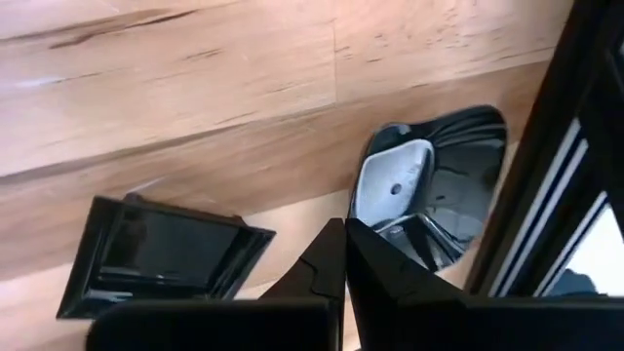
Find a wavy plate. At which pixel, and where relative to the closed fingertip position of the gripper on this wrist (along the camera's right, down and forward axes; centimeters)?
[429,190], offset (4.5, -1.1, 5.0)

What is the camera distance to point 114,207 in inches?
4.27

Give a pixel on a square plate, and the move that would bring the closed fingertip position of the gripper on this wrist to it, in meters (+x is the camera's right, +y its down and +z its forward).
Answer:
[161, 257], offset (-0.072, 0.014, 0.015)

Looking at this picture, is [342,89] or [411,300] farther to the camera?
[342,89]

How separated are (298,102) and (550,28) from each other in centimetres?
10.9

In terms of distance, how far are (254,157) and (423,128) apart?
0.244 ft

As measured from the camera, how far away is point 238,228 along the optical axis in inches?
5.14

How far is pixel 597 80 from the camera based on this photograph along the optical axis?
0.13 meters

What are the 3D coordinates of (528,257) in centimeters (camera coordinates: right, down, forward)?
(14.6, 5.7, 21.8)

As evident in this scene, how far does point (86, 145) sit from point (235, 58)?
5.6cm

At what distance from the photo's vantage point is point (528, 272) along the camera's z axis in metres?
0.23

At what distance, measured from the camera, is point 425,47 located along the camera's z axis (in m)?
0.12

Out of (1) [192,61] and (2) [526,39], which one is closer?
(1) [192,61]

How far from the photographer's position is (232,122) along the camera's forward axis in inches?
4.42

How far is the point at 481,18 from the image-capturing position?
0.386 ft

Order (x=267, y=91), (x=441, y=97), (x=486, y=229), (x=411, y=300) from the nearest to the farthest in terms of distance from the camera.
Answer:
(x=411, y=300), (x=267, y=91), (x=441, y=97), (x=486, y=229)

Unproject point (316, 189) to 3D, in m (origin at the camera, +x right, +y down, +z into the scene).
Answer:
(-0.001, 0.006, 0.143)

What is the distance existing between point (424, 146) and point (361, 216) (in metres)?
0.04

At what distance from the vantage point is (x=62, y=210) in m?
0.11
